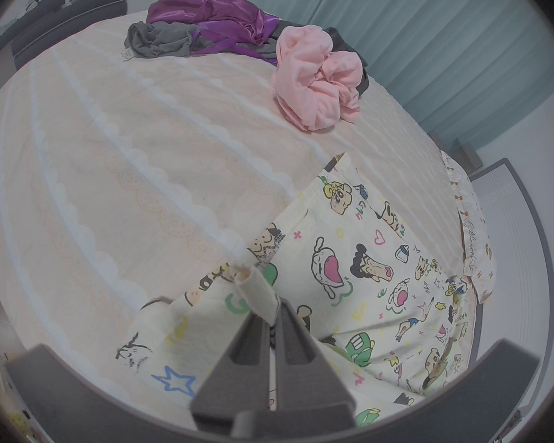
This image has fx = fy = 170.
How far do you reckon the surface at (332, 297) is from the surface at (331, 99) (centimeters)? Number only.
23.5
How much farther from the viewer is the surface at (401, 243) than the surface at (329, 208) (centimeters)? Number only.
4.3
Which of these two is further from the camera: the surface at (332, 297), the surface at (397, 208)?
surface at (397, 208)
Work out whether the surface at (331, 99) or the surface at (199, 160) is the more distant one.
surface at (331, 99)
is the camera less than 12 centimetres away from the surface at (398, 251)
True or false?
false
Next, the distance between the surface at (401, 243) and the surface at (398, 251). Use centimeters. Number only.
1.9
